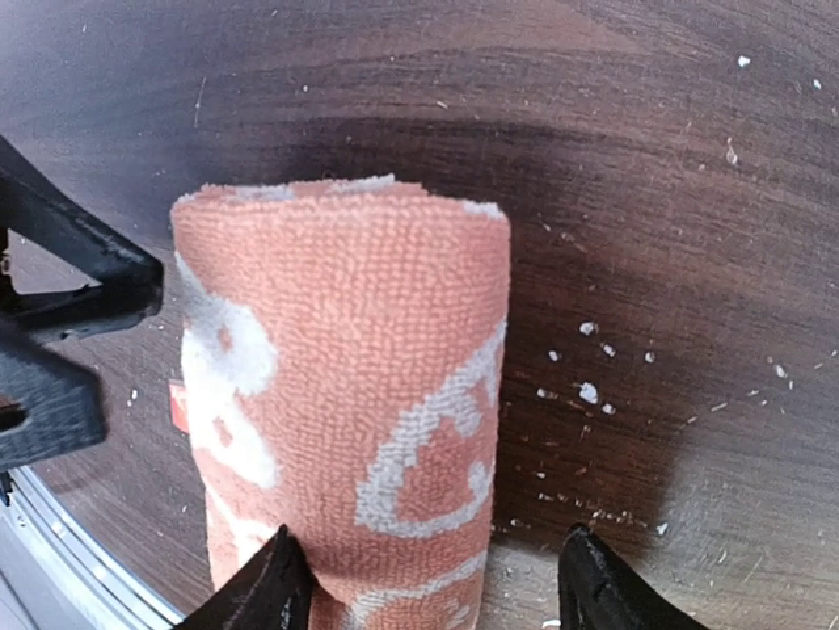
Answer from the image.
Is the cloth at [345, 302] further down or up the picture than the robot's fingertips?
The cloth at [345, 302] is further up in the picture.
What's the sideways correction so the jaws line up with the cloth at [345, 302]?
Roughly 0.5 in to the left for the cloth at [345, 302].
